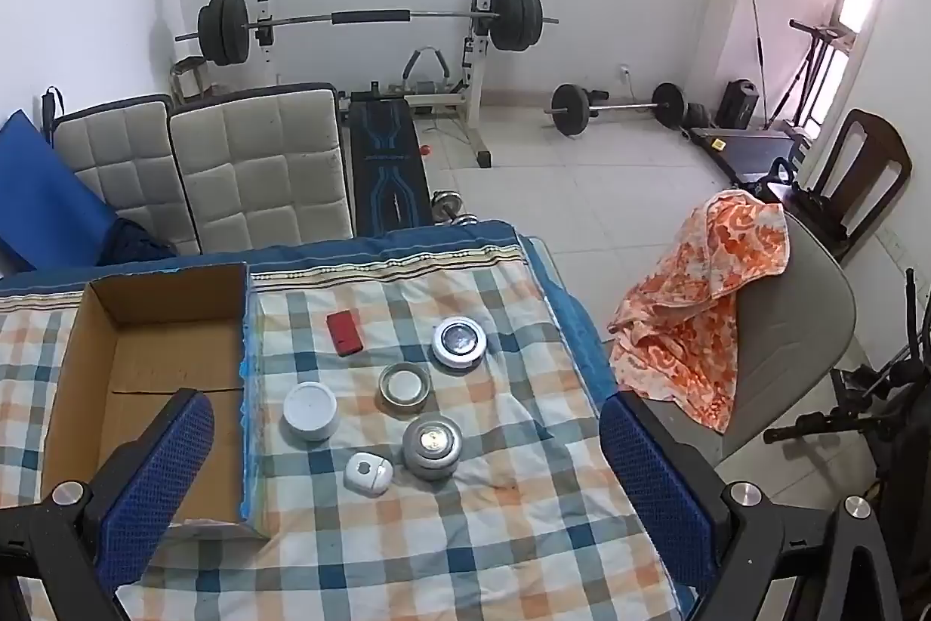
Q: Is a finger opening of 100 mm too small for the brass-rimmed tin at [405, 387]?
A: no
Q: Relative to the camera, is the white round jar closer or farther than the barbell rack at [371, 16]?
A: closer
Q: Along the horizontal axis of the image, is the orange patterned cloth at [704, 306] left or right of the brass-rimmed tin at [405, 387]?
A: right
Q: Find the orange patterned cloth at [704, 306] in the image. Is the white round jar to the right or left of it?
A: left
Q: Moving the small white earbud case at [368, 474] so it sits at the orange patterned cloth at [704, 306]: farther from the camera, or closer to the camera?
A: farther
